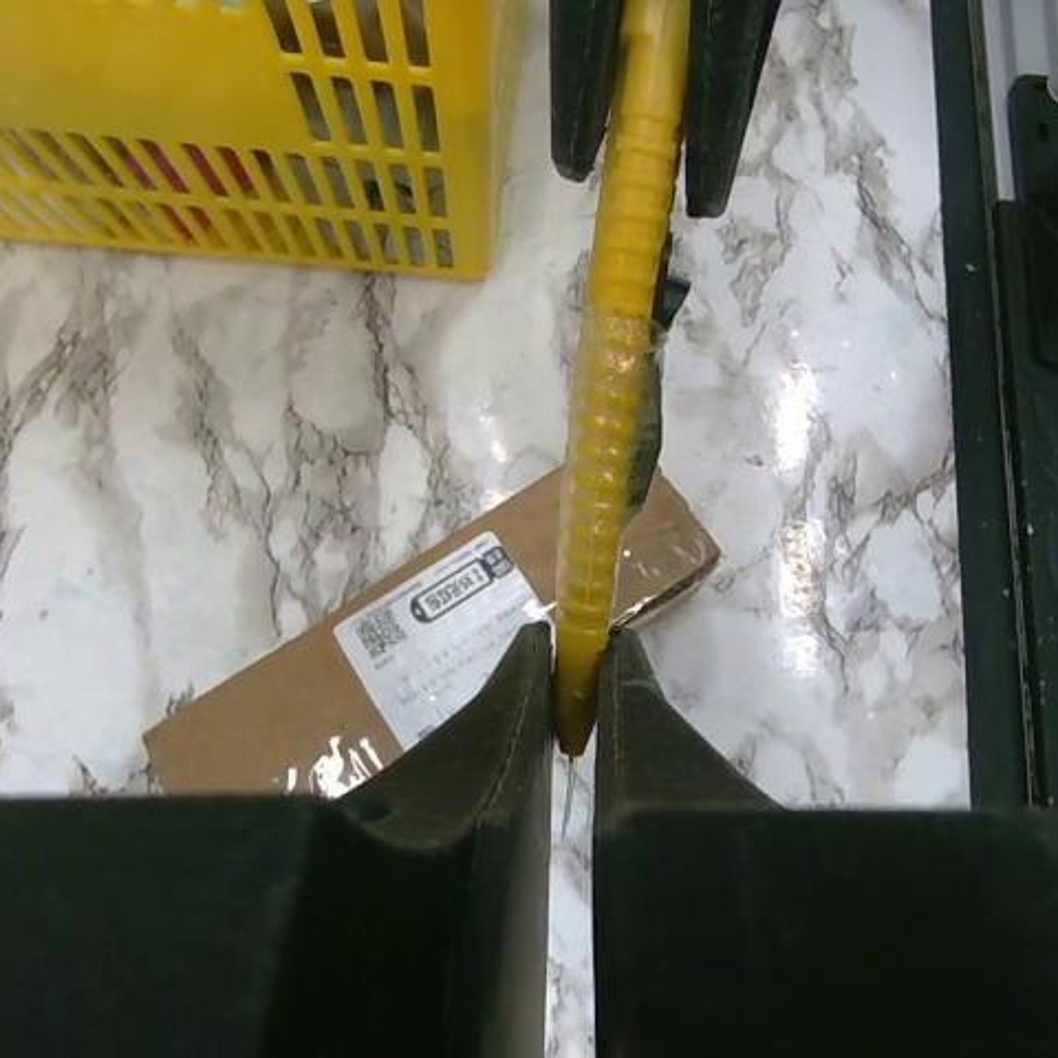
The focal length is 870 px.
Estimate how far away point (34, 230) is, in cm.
45.0
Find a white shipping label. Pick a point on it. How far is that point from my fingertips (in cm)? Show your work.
Where the fingertips would meet: at (581, 648), depth ~ 14.9 cm
White shipping label: at (424, 644), depth ~ 34.3 cm
Forward = object depth - fingertip depth = 34.3 - 14.9 = 19.4 cm
Right of the fingertips ~ -7.1 cm
Down from the fingertips ~ 2.3 cm
Total distance = sqrt(forward**2 + right**2 + down**2) = sqrt(19.4**2 + (-7.1)**2 + 2.3**2) = 20.8 cm
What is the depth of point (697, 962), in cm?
3.0
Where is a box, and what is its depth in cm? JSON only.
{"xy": [327, 710], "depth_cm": 33.5}
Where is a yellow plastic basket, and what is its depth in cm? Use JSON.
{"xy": [267, 131], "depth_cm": 35.2}
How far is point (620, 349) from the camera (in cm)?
11.2
